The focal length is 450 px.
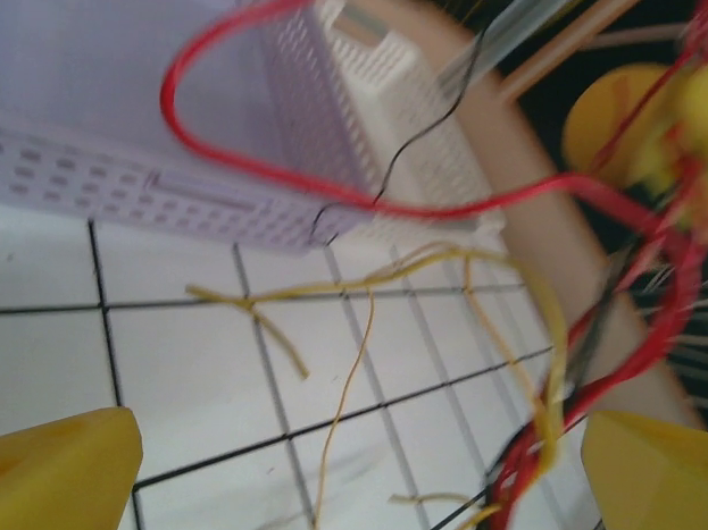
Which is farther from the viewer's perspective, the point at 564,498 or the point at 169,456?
the point at 564,498

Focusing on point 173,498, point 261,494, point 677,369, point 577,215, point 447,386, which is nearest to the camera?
point 173,498

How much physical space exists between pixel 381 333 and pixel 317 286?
7.8 cm

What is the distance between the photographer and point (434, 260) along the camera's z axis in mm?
539

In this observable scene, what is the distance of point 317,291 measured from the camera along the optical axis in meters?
0.38

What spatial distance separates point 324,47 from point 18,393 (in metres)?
0.37

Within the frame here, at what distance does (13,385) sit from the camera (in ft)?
0.70

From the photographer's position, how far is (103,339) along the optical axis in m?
0.25

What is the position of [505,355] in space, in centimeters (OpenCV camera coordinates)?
(18.6, 11.2, 55.0)

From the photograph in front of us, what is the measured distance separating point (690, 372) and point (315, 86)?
61.0cm

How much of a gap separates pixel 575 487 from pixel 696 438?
53.3cm

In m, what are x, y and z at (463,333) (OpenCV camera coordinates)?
(0.124, 0.078, 0.510)

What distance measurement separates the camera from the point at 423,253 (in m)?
0.53

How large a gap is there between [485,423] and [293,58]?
1.377 feet

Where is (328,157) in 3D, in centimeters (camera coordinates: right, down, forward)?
(-2.2, -9.3, 39.0)

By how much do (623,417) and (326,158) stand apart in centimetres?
34.0

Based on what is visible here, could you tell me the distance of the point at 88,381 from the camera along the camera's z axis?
0.771 ft

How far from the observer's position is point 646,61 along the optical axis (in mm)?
640

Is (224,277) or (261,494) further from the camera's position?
(224,277)

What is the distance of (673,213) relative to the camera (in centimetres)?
15.6

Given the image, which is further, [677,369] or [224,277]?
[677,369]

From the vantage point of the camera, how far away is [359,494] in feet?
1.03

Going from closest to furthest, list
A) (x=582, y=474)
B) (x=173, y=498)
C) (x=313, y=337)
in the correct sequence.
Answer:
(x=173, y=498)
(x=313, y=337)
(x=582, y=474)
